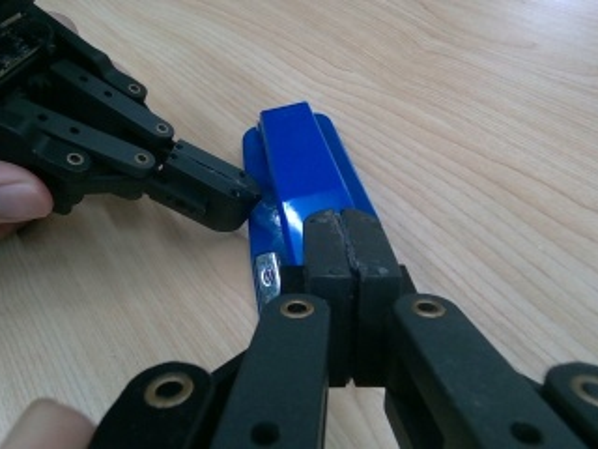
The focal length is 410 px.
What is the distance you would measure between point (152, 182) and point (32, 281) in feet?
0.285

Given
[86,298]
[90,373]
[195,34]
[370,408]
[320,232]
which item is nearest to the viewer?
[320,232]

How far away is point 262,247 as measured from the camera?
163 millimetres

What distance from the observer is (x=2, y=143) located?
0.418ft

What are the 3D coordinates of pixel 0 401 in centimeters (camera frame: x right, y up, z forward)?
(-11.4, -6.7, 15.6)

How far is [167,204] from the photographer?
161 millimetres

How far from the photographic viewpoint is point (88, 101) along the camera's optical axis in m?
0.155

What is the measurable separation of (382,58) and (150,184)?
0.578ft

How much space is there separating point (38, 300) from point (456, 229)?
18.7 centimetres

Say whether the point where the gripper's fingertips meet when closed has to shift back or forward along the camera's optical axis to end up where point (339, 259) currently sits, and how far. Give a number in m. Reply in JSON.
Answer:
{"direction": "back", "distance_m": 0.029}

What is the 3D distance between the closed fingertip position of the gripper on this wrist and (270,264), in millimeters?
49

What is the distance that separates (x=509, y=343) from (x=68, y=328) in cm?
17.5

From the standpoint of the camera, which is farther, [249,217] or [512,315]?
[249,217]

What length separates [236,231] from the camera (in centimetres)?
19.1

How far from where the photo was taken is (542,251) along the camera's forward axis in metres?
0.164

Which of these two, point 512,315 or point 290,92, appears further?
point 290,92

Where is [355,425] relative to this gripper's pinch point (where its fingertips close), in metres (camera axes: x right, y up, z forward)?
(0.008, -0.061, 0.023)

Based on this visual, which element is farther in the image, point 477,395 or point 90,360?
point 90,360

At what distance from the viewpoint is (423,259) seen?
6.67 inches

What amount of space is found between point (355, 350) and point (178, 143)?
117mm

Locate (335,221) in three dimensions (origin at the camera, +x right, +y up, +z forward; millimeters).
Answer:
(9, 1, 98)

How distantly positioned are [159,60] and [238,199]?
0.183m

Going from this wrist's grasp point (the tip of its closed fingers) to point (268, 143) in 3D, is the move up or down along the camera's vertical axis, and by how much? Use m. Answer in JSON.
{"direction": "up", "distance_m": 0.040}

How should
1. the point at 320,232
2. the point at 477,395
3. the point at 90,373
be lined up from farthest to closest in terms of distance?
the point at 90,373 → the point at 320,232 → the point at 477,395

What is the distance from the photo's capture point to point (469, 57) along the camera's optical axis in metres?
0.248

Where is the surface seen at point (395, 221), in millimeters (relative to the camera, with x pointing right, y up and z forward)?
(43, 1, 182)

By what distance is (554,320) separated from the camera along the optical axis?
0.483 ft
